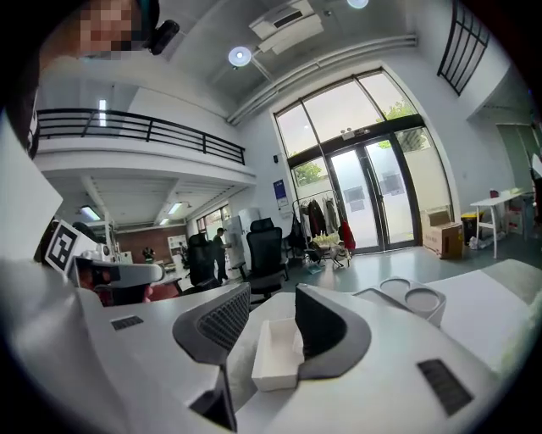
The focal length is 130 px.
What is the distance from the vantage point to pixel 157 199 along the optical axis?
3012 mm

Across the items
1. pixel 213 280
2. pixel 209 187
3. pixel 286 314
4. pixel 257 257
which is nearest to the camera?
pixel 286 314

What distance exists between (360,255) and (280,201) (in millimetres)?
2266

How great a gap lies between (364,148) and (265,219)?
2706mm

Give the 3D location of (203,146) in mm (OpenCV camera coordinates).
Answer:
(-1620, -1768, 2605)

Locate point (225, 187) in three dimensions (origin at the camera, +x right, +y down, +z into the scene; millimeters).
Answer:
(-1477, -1043, 3934)

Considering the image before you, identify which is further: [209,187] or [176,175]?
[209,187]

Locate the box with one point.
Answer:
(275, 357)

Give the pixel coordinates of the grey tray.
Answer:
(414,301)

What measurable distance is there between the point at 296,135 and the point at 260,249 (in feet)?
10.451

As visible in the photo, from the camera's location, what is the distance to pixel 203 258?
147.0cm

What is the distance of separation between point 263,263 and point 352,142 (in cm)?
308.4

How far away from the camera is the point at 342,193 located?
2656mm

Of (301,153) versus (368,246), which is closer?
(368,246)

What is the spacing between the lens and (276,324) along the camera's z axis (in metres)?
0.302

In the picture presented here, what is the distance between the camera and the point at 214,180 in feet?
9.038

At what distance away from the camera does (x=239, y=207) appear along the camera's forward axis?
157.89 inches

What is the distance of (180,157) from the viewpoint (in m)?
1.996

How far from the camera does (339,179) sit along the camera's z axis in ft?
8.725
